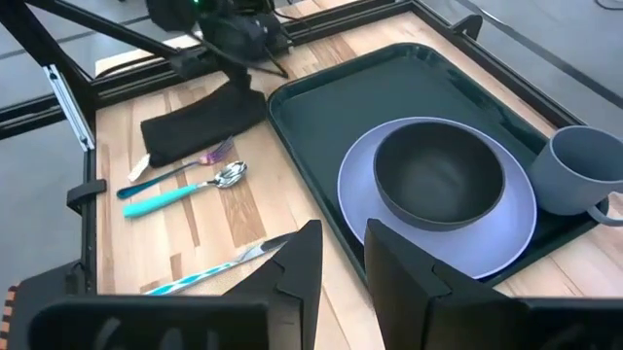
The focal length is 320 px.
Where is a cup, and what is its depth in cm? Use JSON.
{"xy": [578, 147], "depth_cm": 39.2}
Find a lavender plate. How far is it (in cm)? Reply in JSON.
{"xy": [481, 247], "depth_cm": 38.8}
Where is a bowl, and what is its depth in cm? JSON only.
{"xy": [438, 166], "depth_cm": 42.9}
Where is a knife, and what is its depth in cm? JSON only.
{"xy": [191, 280], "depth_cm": 40.3}
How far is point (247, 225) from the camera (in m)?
0.45
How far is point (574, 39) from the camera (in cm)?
200.3
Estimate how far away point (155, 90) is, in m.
0.65
